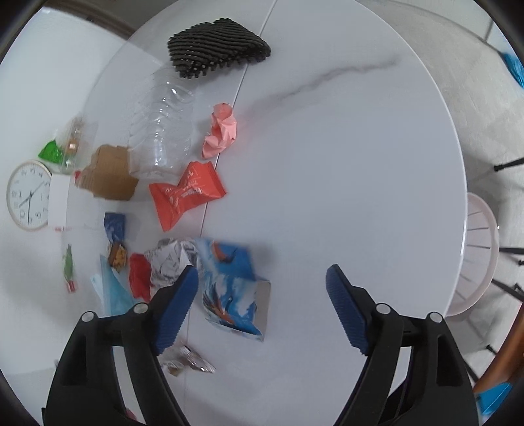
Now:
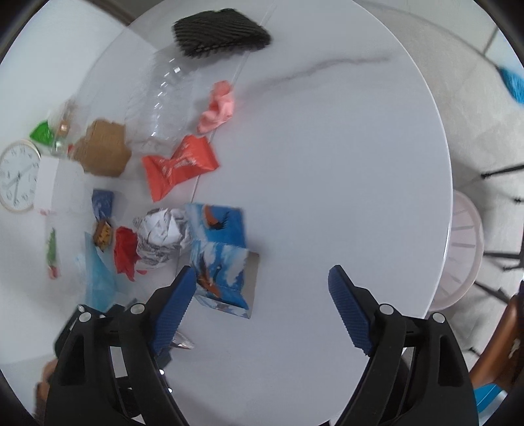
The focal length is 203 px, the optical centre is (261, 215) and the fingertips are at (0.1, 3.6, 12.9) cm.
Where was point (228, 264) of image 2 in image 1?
[239, 296]
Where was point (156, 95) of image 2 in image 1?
[157, 119]
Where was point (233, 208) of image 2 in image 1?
[240, 246]
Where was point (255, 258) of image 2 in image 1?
[266, 286]
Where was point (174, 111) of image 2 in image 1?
[177, 136]
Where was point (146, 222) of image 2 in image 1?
[157, 256]
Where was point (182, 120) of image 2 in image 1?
[186, 143]
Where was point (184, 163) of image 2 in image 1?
[191, 192]
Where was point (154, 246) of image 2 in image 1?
[167, 276]
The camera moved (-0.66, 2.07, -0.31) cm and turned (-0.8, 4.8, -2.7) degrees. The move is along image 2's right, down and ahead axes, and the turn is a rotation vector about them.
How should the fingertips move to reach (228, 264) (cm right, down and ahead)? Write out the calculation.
Match in image 1: (239, 296)
Lens distortion: too large to triangulate
Depth by eye ≈ 13.6 cm
Right of the camera = (x - centre x) · depth / focal length = (228 - 261) · 13.6 / 203 = -2.2 cm
Down from the camera = (y - centre y) · depth / focal length = (264 - 215) · 13.6 / 203 = 3.3 cm
From the fingertips = (right, down, depth) - fingertips = (-2.2, 3.3, 13.6) - (0.1, 3.6, 12.9) = (-2.3, -0.3, 0.7) cm
Between the fingers? maybe
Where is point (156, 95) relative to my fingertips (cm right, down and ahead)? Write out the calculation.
Match in image 1: (157, 119)
Lens distortion: too large to triangulate
Depth by eye ≈ 15.2 cm
Right of the camera ≈ -10.3 cm
Down from the camera ≈ -11.7 cm
From the fingertips = (right, down, depth) - fingertips = (-10.3, -11.7, 15.2) - (0.1, 3.6, 12.9) = (-10.4, -15.3, 2.3) cm
Between the fingers? no
